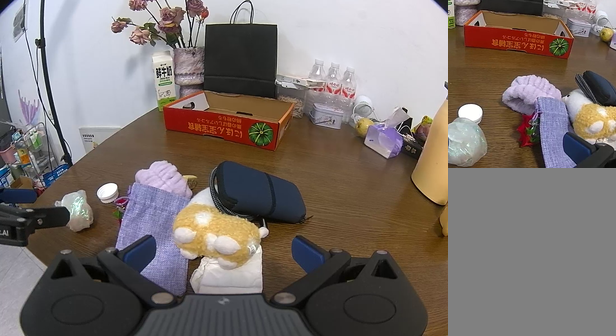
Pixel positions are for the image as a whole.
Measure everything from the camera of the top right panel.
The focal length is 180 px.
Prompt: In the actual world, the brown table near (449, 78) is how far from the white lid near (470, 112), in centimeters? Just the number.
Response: 14.2

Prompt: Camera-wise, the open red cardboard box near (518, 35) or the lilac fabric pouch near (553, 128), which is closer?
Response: lilac fabric pouch

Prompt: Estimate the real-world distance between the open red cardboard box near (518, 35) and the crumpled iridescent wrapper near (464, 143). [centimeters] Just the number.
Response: 37.2

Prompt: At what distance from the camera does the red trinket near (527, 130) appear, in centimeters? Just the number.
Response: 24.2

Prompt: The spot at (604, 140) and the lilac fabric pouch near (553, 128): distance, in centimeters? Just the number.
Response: 10.1

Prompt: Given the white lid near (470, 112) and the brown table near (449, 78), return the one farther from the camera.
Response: brown table

